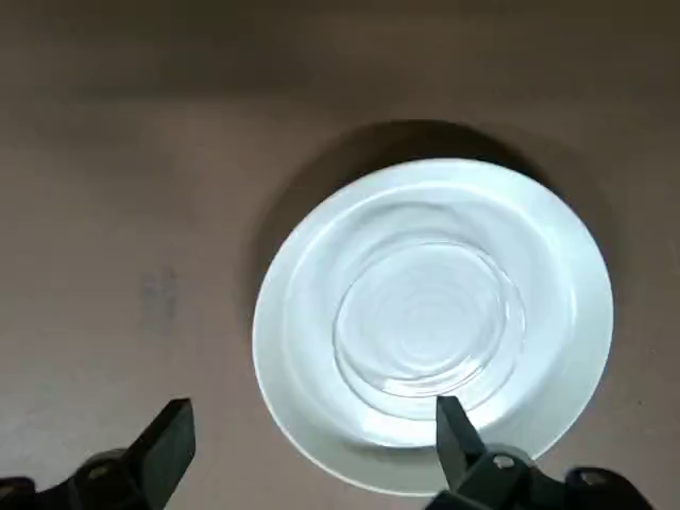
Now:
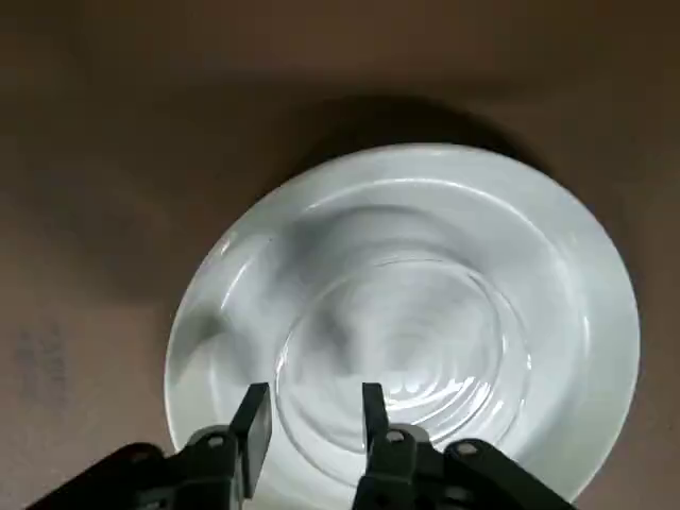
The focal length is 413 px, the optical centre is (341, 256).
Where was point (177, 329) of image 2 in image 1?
[263, 288]
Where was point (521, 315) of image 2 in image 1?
[521, 290]
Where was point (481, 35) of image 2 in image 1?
[494, 76]
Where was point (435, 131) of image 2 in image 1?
[457, 147]
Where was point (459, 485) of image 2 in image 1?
on the gripper
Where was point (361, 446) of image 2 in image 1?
[392, 389]
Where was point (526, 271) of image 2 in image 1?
[525, 256]
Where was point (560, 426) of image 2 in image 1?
[551, 382]
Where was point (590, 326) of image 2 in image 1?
[575, 301]
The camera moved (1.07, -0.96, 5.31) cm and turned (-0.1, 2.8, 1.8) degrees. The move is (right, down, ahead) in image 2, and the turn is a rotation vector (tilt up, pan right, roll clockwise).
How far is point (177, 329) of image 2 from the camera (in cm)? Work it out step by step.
Same point in image 1: (263, 288)
Lens distortion: small
Without the rotation = (263, 288) rotated by (0.1, -2.8, -1.8) degrees = (243, 290)
Disparity in x = 243 − 177 = 66 px
Pixels from centre = 243 − 341 = -98 px
Depth = (focal length × move right − pixels from centre × move ahead) / disparity = (413 × 1.07 − (-98) × 5.31) / 66 = (441.91 − (-520.38)) / 66 = 962.29 / 66 = 14.6 cm
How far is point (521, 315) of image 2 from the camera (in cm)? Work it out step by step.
Same point in image 1: (521, 290)
Lens distortion: small
Without the rotation = (521, 290) rotated by (0.1, -2.8, -1.8) degrees = (498, 283)
Disparity in y = 283 − 315 = -32 px
Pixels from centre = 283 − 256 = 27 px
Depth = (focal length × move down − pixels from centre × move ahead) / disparity = (413 × (-0.96) − 27 × 5.31) / (-32) = (-396.48 − 143.37) / (-32) = -539.85 / (-32) = 16.9 cm
